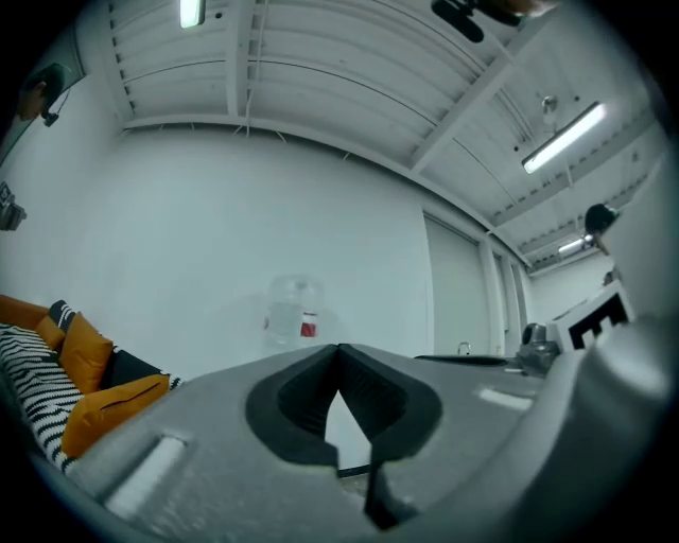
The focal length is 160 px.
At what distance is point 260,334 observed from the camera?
795 mm

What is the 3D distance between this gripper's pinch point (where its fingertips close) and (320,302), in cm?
64.8

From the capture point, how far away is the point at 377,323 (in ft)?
3.429

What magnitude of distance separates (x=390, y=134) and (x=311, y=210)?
120.5cm

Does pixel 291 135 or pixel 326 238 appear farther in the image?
pixel 291 135

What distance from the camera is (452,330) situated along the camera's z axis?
1.439m

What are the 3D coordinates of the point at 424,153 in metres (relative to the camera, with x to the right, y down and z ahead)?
(0.885, -1.196, 1.326)

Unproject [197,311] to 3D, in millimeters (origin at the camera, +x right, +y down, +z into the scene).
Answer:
(-796, 241, 715)

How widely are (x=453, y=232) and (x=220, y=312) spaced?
2.751m

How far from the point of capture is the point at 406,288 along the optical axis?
4.017ft

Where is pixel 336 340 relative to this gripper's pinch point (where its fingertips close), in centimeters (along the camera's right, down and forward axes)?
(-2.2, 38.6, 81.1)

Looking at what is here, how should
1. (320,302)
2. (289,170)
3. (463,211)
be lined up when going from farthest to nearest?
(463,211), (289,170), (320,302)

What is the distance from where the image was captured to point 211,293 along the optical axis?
2.537 ft

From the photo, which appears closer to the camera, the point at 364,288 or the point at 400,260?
the point at 364,288

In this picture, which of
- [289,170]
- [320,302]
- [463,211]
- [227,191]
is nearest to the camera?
[320,302]

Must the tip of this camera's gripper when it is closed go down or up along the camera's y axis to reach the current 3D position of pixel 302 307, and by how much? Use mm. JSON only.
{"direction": "down", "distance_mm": 109}

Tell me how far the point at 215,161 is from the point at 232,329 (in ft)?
4.503

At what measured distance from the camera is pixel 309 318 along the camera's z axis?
0.647 meters

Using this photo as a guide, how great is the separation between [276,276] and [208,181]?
97.0 cm

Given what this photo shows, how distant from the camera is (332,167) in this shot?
1389 mm

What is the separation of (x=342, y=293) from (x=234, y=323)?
0.667 m

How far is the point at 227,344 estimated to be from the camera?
72.0 cm

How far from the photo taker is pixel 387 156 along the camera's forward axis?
56.11 inches

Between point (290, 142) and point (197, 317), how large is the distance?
5.579ft

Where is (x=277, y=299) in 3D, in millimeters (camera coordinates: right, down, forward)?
(-264, 132, 653)

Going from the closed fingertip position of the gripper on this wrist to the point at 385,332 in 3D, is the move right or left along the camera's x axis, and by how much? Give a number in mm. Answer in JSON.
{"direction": "right", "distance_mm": 315}
